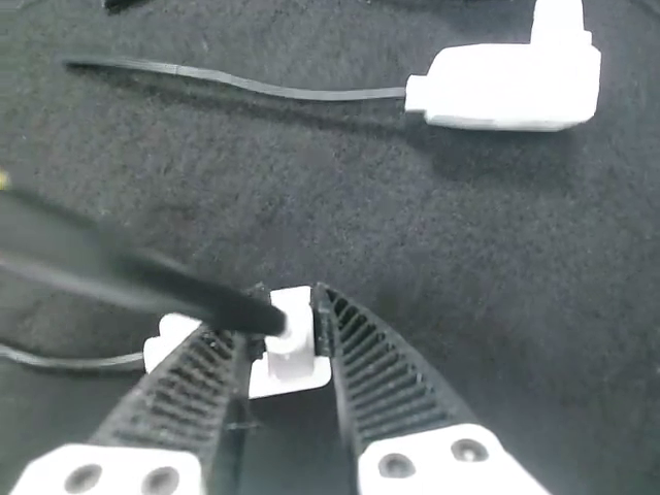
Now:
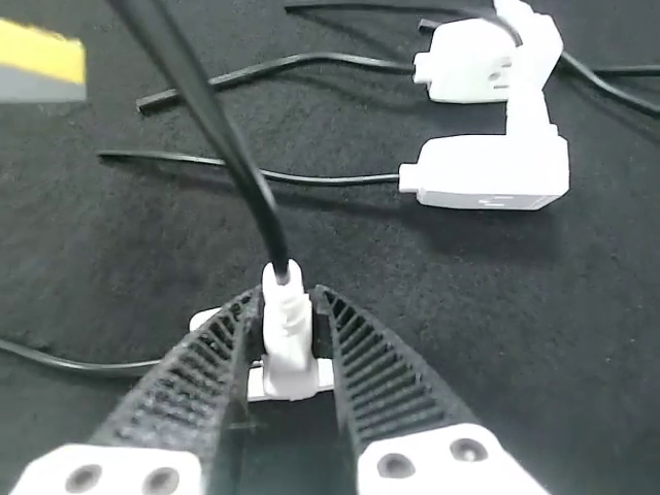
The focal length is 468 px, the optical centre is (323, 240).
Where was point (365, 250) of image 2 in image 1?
[366, 175]
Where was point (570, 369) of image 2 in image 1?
[570, 300]
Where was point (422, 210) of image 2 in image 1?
[429, 130]
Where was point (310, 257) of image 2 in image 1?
[306, 182]
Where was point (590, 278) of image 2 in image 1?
[602, 206]
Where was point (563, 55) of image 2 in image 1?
out of view
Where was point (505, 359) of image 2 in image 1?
[506, 290]
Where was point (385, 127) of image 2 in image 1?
[391, 25]
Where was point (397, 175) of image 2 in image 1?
[403, 90]
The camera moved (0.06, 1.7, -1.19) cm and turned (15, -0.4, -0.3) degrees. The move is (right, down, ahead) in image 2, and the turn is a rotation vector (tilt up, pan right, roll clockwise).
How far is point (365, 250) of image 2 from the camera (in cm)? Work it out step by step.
In image 1: (366, 175)
Lens distortion: small
Without the rotation = (366, 175) rotated by (-15, 0.4, 0.3) degrees = (369, 298)
Disparity in y = 298 − 250 = 48 px
Pixels from centre = 298 − 240 = 58 px
Depth = (focal length × move down − pixels from centre × move ahead) ÷ disparity = (468 × 1.7 − 58 × (-1.19)) ÷ 48 = (795.6 − (-69.02)) ÷ 48 = 864.62 ÷ 48 = 18.0 cm
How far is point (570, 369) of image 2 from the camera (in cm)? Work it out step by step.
In image 1: (570, 300)
Lens distortion: small
Without the rotation = (570, 300) rotated by (-15, 0.4, 0.3) degrees = (592, 434)
Disparity in y = 434 − 369 = 65 px
Pixels from centre = 434 − 240 = 194 px
Depth = (focal length × move down − pixels from centre × move ahead) ÷ disparity = (468 × 1.7 − 194 × (-1.19)) ÷ 65 = (795.6 − (-230.86)) ÷ 65 = 1026.46 ÷ 65 = 15.8 cm
